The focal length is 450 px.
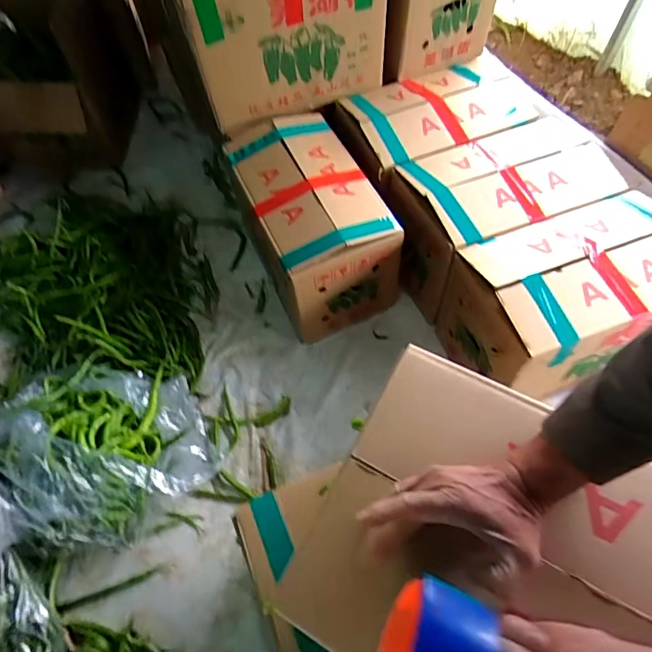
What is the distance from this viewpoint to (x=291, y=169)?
46.14 inches

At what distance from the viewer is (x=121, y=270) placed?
1393 mm

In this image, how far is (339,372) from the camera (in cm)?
131.1

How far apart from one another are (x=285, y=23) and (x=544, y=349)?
0.97m

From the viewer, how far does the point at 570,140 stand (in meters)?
1.19

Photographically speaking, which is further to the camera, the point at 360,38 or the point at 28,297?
the point at 28,297

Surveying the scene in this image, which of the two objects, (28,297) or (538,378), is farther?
(28,297)

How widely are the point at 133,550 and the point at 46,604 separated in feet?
0.59

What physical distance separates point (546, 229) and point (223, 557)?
1.07 metres

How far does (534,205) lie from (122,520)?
1.22 meters

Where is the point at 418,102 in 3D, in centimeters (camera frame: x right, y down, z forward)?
(26.2, -63.3, 127.0)

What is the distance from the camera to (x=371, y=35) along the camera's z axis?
123.7cm

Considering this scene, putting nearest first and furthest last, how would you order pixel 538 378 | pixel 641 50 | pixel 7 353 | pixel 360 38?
pixel 538 378, pixel 360 38, pixel 7 353, pixel 641 50

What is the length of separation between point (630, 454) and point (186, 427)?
97.1 cm

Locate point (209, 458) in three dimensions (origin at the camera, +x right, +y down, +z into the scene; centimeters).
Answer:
(-29.2, 33.2, 112.5)

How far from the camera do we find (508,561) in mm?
348

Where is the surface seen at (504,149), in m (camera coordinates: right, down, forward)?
(0.471, -0.466, 1.187)

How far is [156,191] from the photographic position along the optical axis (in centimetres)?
182.0

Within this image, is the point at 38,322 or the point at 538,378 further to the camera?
the point at 38,322

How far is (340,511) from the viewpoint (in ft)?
1.44

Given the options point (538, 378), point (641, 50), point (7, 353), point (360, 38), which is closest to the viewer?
point (538, 378)

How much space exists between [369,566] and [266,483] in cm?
82.5

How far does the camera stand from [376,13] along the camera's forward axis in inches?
46.78
